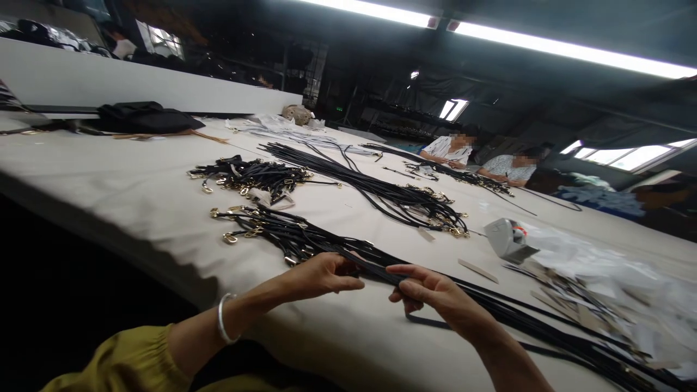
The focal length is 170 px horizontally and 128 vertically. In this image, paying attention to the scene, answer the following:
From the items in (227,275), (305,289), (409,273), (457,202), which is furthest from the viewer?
(457,202)

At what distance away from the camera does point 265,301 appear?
21.9cm

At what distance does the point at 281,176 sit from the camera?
644 millimetres

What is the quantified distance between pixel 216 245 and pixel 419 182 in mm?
1021

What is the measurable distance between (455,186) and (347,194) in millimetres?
893

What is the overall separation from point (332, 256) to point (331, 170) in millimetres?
639

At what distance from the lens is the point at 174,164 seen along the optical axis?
58.3cm

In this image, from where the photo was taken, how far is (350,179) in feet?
2.60

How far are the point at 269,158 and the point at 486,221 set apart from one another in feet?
3.72

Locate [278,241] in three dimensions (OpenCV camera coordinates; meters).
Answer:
(-0.159, 0.169, 0.407)

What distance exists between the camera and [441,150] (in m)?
1.81

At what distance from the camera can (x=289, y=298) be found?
0.22 meters

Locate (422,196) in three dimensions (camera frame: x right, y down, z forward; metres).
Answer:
(0.351, 0.042, 0.749)

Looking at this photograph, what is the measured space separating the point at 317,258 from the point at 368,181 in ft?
1.94

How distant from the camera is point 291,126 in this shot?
149.8 centimetres

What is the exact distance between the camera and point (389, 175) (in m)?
1.00

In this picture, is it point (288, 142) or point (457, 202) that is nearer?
point (457, 202)

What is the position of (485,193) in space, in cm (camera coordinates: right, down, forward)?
(101.5, 4.3, 120.0)

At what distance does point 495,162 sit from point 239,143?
241.5cm

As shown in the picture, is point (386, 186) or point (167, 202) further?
point (386, 186)

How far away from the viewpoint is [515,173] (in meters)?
1.82

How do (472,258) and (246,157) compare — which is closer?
(472,258)

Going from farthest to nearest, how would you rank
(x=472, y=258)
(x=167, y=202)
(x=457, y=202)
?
(x=457, y=202) > (x=472, y=258) > (x=167, y=202)
